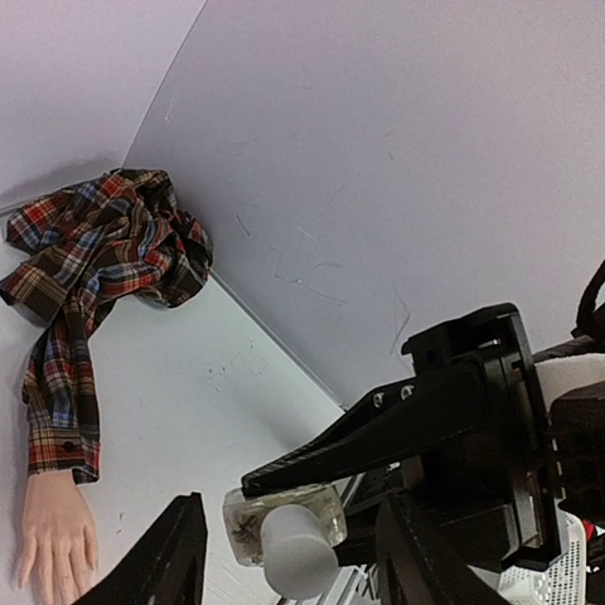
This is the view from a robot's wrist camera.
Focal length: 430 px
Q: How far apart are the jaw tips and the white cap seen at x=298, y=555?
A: 1.4cm
